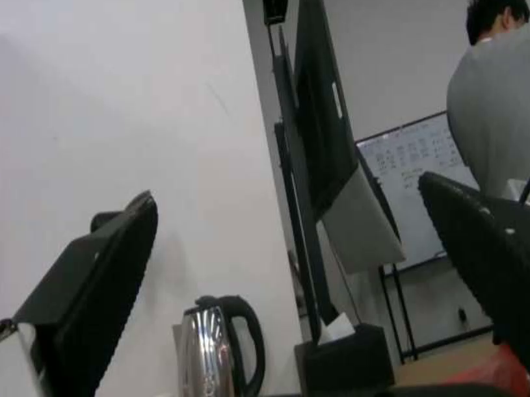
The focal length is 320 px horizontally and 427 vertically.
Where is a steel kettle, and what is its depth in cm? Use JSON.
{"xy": [211, 371], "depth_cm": 69.5}
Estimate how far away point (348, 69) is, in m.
3.465
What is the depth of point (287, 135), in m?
1.052
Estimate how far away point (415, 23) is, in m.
3.491
